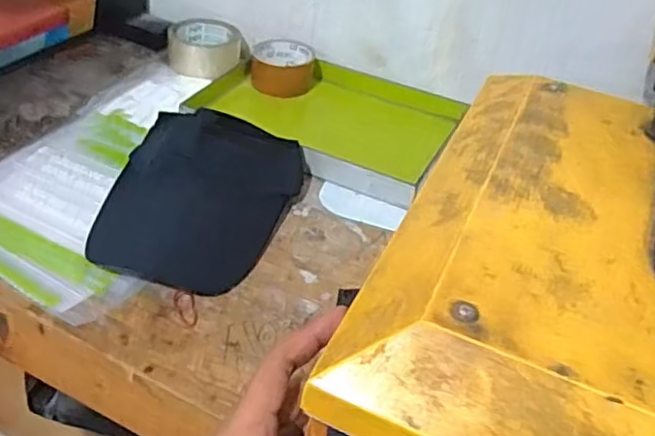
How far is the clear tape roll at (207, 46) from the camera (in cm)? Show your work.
Endpoints: (167, 49), (247, 49)
Real size ~ 11.3 cm
Apparent size = 247 - 167 = 80 px
Focal length ~ 670 px
Depth = focal length * real size / apparent size = 670 * 11.3 / 80 = 94.6 cm
